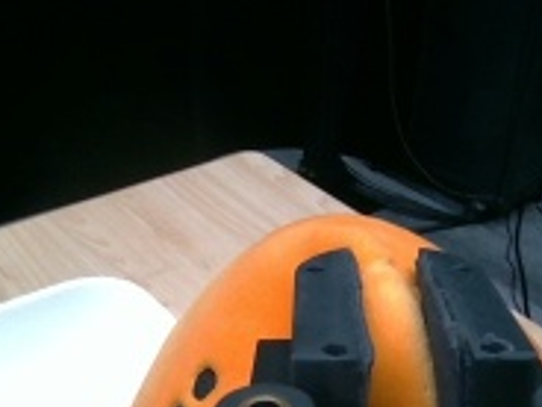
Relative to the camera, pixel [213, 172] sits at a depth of 0.78 m.
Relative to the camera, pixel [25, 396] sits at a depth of 0.37 m.
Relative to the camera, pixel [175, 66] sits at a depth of 1.73 m.
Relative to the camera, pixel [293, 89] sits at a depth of 1.91 m.
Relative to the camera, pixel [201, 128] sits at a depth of 1.85 m.
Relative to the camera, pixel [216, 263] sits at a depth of 0.63 m.
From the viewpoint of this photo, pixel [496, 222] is 1.89 m away.
